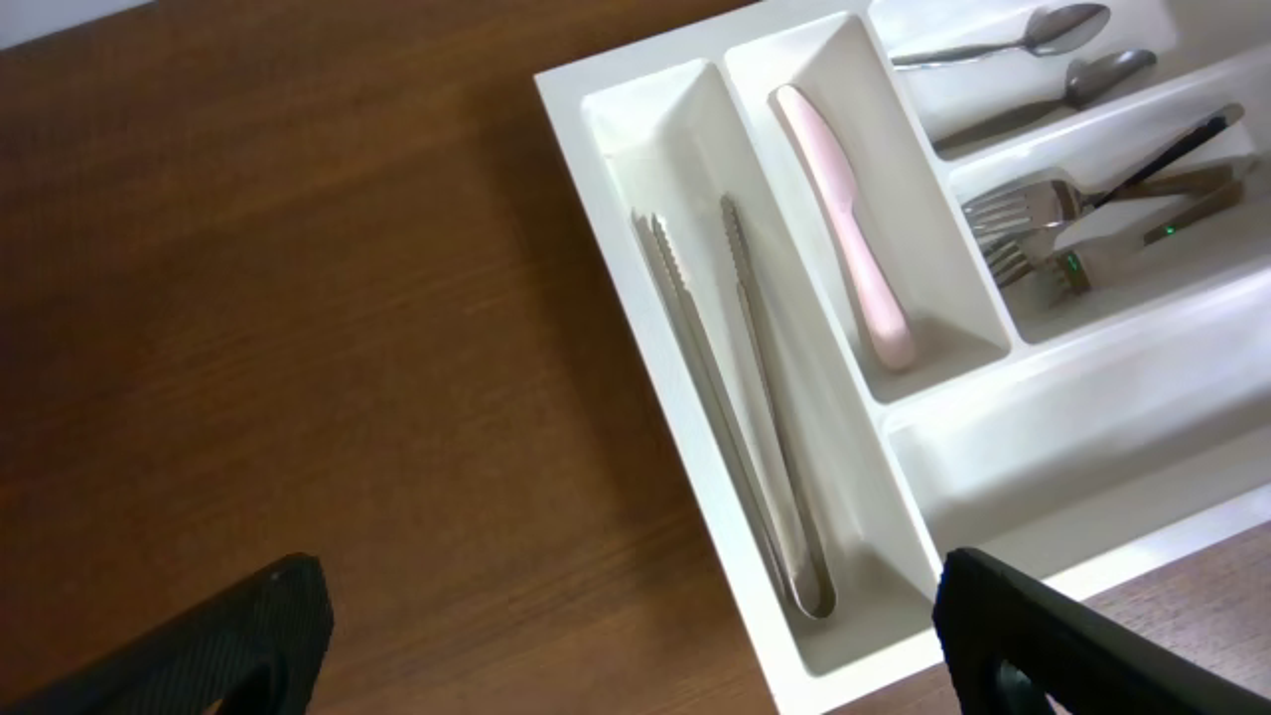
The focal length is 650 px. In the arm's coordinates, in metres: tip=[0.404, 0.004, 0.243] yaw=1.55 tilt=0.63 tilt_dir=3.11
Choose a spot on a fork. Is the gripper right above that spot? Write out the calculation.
Fork: at (1043, 205)
Going straight down, the gripper lands at: (628, 502)
Offset right in the image ≈ 0.234 m
Offset up in the image ≈ 0.169 m
Image right, in the arm's axes = (cos(yaw), sin(yaw)) = (cos(1.55), sin(1.55)) = (0.021, 1.000)
Image up, in the arm's axes = (-sin(yaw), cos(yaw)) = (-1.000, 0.021)
Move = offset right * image right + offset up * image up = 0.234 * (0.021, 1.000) + 0.169 * (-1.000, 0.021) = (-0.164, 0.238) m
Goal = tip + move = (0.404, 0.004) + (-0.164, 0.238) = (0.240, 0.242) m
Length of the move = sqrt((-0.164)^2 + 0.238^2) = 0.289 m
Lined up (within 0.02 m)? 0.289 >= 0.02, so no
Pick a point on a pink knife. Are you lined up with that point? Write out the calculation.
Pink knife: at (823, 157)
Going straight down, the gripper lands at: (628, 502)
Offset right in the image ≈ 0.109 m
Offset up in the image ≈ 0.196 m
Image right, in the arm's axes = (cos(yaw), sin(yaw)) = (cos(1.55), sin(1.55)) = (0.021, 1.000)
Image up, in the arm's axes = (-sin(yaw), cos(yaw)) = (-1.000, 0.021)
Move = offset right * image right + offset up * image up = 0.109 * (0.021, 1.000) + 0.196 * (-1.000, 0.021) = (-0.194, 0.113) m
Goal = tip + move = (0.404, 0.004) + (-0.194, 0.113) = (0.210, 0.117) m
Length of the move = sqrt((-0.194)^2 + 0.113^2) = 0.225 m
Lined up (within 0.02 m)? 0.225 >= 0.02, so no
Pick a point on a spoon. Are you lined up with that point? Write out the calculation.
Spoon: at (1061, 40)
Going straight down, the gripper lands at: (628, 502)
Offset right in the image ≈ 0.256 m
Offset up in the image ≈ 0.275 m
Image right, in the arm's axes = (cos(yaw), sin(yaw)) = (cos(1.55), sin(1.55)) = (0.021, 1.000)
Image up, in the arm's axes = (-sin(yaw), cos(yaw)) = (-1.000, 0.021)
Move = offset right * image right + offset up * image up = 0.256 * (0.021, 1.000) + 0.275 * (-1.000, 0.021) = (-0.270, 0.262) m
Goal = tip + move = (0.404, 0.004) + (-0.270, 0.262) = (0.134, 0.266) m
Length of the move = sqrt((-0.270)^2 + 0.262^2) = 0.376 m
Lined up (within 0.02 m)? 0.376 >= 0.02, so no
